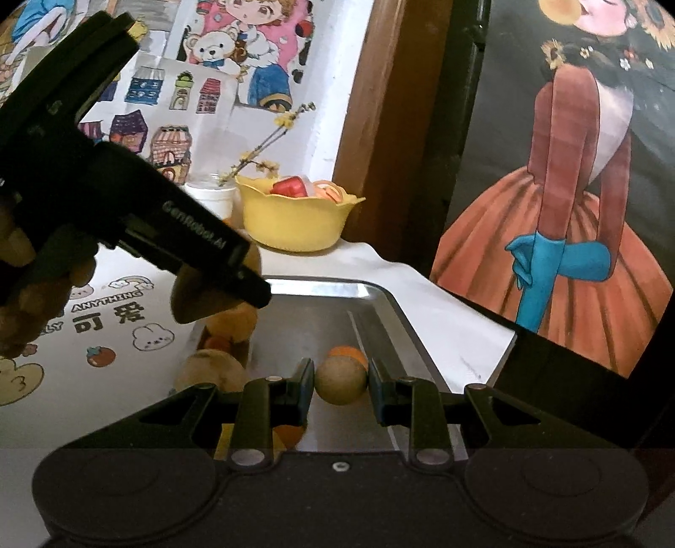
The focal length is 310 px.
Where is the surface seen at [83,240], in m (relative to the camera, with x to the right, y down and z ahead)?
(-0.120, -0.024, 0.109)

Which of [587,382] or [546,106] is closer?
[546,106]

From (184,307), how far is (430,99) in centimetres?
71.3

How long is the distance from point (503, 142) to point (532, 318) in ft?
1.334

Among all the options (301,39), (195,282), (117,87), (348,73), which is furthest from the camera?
(348,73)

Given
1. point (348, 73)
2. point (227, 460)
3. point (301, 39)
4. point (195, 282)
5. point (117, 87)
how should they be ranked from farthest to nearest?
point (348, 73) > point (301, 39) > point (117, 87) > point (195, 282) > point (227, 460)

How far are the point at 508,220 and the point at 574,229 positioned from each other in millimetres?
160

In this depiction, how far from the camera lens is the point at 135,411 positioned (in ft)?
0.551

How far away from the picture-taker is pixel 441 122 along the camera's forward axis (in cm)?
65.0

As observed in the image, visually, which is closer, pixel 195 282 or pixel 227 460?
pixel 227 460

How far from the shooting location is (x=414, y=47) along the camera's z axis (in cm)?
50.0

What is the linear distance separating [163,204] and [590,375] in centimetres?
84.7

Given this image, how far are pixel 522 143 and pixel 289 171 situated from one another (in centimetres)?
51.8

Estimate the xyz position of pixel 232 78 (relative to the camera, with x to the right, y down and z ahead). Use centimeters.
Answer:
(-18.2, -35.6, 41.4)

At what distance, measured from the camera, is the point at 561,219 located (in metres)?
0.546

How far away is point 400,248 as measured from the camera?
2.642ft

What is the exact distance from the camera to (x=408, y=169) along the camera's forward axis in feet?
2.222

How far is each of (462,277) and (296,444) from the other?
0.646 m

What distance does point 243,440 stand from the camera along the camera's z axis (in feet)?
0.201

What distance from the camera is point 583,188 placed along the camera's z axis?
49.7 centimetres

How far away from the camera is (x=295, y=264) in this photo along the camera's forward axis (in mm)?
469

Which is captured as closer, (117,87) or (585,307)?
(117,87)

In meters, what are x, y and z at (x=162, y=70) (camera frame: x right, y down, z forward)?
(-0.261, -0.324, 0.318)
